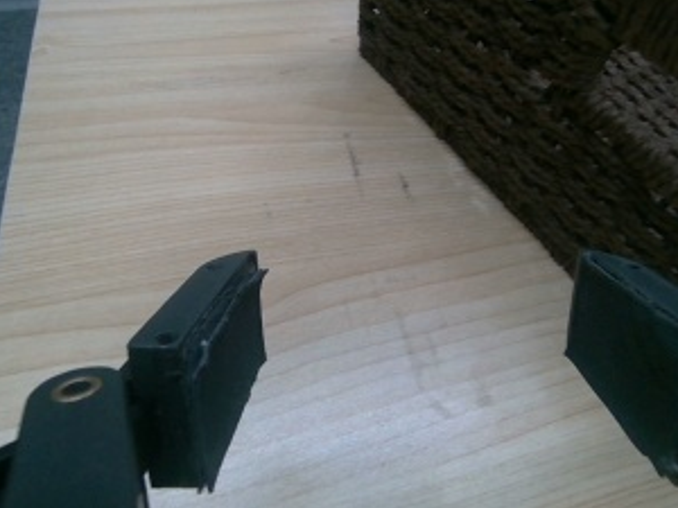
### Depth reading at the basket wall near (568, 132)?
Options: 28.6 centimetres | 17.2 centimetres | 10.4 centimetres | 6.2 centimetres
17.2 centimetres

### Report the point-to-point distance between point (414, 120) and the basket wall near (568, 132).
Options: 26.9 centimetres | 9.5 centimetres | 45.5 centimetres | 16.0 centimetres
9.5 centimetres

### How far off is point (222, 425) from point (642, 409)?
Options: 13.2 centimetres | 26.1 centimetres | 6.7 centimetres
6.7 centimetres

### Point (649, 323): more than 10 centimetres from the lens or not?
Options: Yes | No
No

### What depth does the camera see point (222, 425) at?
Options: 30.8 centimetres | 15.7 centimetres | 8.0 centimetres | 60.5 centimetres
8.0 centimetres

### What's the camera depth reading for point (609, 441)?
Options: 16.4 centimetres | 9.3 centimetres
16.4 centimetres

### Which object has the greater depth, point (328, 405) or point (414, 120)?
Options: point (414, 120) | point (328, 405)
point (414, 120)

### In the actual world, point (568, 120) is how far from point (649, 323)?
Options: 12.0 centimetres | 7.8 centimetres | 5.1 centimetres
12.0 centimetres

